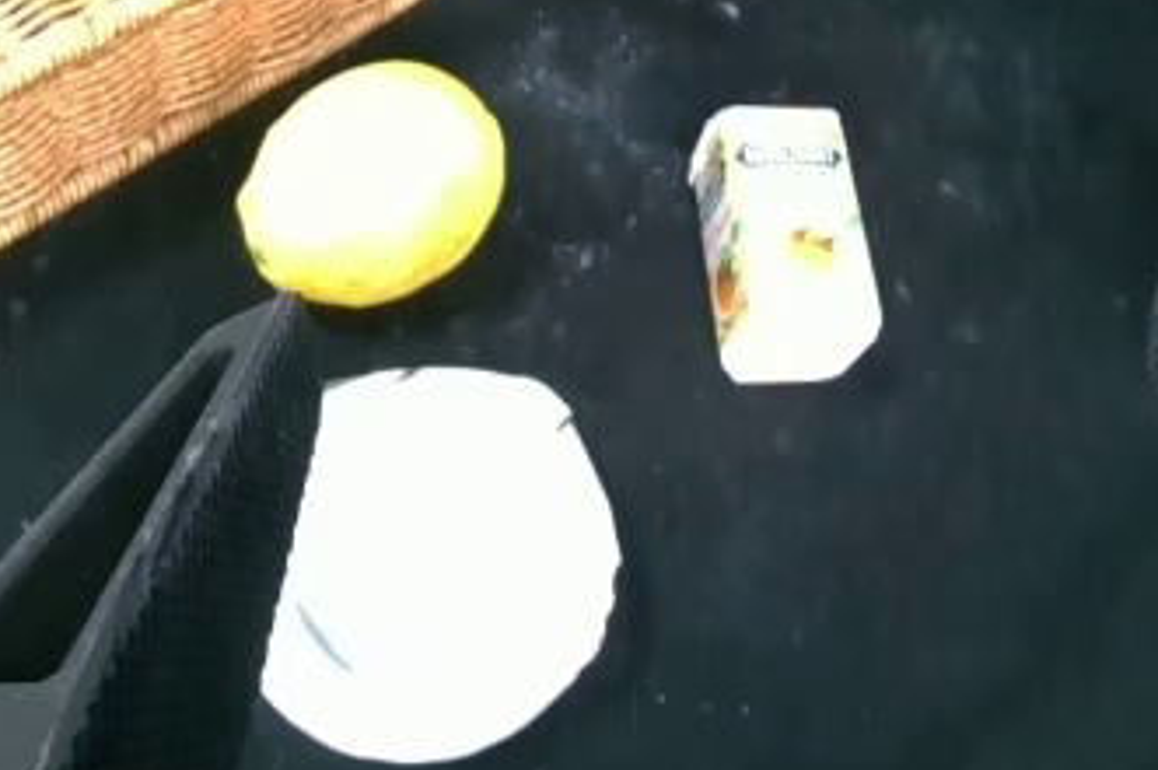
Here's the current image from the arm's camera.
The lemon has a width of 80 mm.
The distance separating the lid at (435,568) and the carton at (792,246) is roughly 141 mm.
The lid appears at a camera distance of 301 mm.
